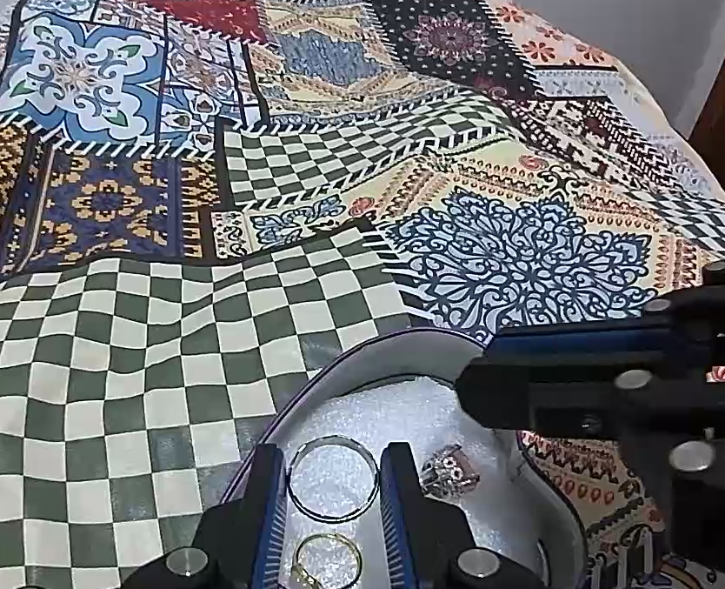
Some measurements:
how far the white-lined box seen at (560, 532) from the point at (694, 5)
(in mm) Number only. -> 2135
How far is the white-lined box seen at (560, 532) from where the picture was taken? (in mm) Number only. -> 132
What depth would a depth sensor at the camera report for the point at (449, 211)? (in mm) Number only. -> 259
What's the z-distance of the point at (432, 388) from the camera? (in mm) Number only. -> 167
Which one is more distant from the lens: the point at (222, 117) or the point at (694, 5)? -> point at (694, 5)
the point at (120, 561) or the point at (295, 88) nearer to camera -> point at (120, 561)
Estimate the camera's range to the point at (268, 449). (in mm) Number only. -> 116
